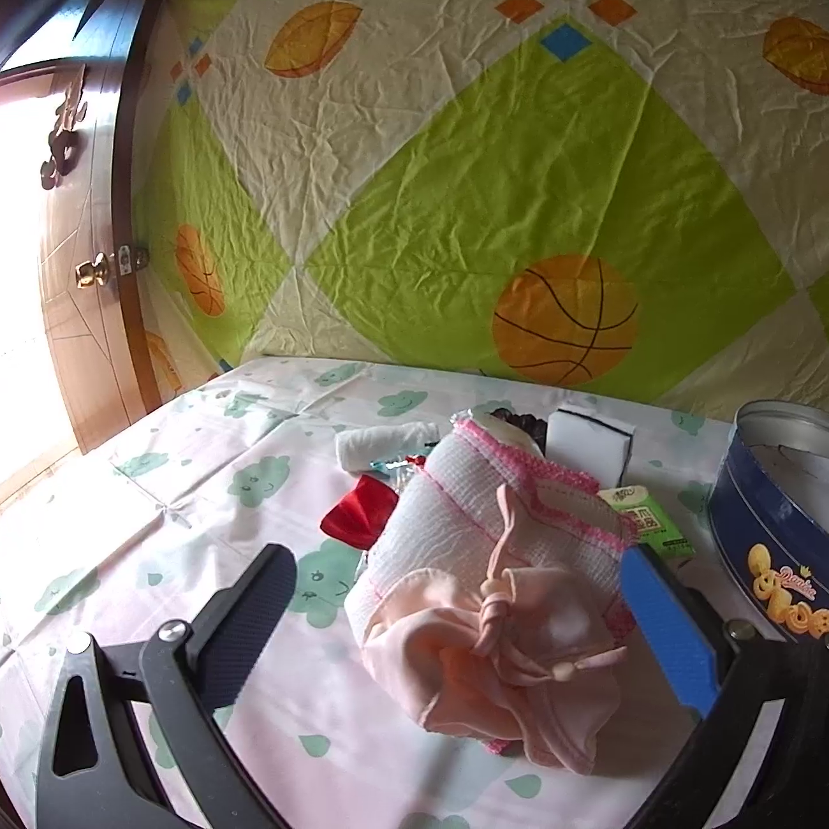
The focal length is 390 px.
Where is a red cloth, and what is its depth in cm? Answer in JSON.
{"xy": [358, 517], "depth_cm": 17.9}
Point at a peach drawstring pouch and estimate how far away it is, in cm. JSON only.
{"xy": [519, 645], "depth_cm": 11.4}
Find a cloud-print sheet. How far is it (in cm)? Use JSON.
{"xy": [180, 498], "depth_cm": 25.1}
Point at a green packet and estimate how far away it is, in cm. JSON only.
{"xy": [646, 520], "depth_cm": 20.7}
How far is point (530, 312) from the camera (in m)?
0.37
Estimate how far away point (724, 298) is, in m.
0.30
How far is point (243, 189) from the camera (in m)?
0.38
